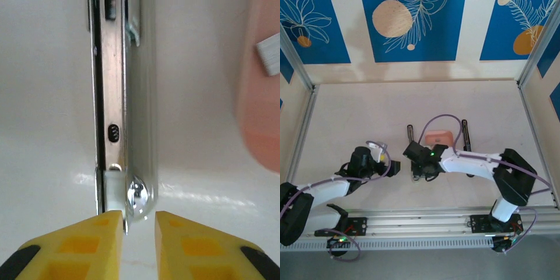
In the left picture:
Where along the depth axis is the stapler at x=123, y=105, counting from the camera (meters)?
Answer:
0.109
Looking at the wrist camera feed, what's the up/down separation between the shallow pink rectangular tray at x=277, y=145 and the gripper's pointing line (meters)? Count up as positive.
Answer:
+0.016
how far do I still have to push forward to be even with the staples at x=277, y=52
(in meters)
Answer:
0.045
Which way should you move, and how far in each direction, so you point directly at the staples at x=277, y=52 (meters)? Count left and up as positive.
Answer:
-0.065, +0.061
The gripper must shift which way to line up with the shallow pink rectangular tray at x=277, y=145, left or right?
Answer:
right
How much should the hand move in the plane at right angles to the fingers to point right at the stapler at x=123, y=105 (meters)? Count left and up as positive.
Answer:
+0.007, +0.038
